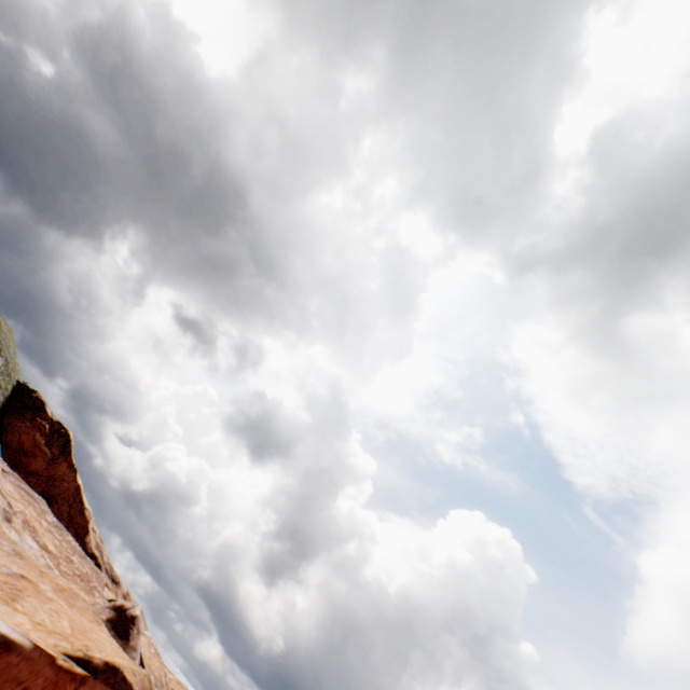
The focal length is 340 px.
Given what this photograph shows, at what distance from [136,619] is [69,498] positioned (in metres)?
29.8

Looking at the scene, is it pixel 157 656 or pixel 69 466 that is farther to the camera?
pixel 69 466

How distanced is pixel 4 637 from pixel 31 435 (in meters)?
49.7

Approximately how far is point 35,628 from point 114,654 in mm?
3320

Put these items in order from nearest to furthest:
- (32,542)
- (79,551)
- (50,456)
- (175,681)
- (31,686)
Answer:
(31,686)
(32,542)
(79,551)
(175,681)
(50,456)

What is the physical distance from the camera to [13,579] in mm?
10734

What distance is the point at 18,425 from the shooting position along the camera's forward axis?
4453 centimetres

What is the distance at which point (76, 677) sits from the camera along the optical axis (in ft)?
29.7

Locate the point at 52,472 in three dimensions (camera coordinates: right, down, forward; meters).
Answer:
(-37.70, 16.46, 44.44)

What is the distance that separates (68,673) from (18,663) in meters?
1.39

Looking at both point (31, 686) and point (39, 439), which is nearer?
point (31, 686)

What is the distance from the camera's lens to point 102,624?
13.9m

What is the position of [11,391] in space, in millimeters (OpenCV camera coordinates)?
(-44340, 6232, 45844)

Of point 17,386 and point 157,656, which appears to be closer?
point 157,656

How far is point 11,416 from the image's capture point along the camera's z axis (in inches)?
1754

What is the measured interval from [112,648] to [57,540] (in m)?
25.7

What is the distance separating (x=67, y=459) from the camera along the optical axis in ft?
152

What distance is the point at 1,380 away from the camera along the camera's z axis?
4344 centimetres

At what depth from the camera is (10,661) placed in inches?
315

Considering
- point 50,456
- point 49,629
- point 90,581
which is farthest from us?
point 50,456

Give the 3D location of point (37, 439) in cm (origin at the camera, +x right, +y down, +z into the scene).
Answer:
(-4034, 1236, 4522)

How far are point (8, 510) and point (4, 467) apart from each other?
2130 cm

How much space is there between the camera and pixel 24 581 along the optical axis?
36.2 ft
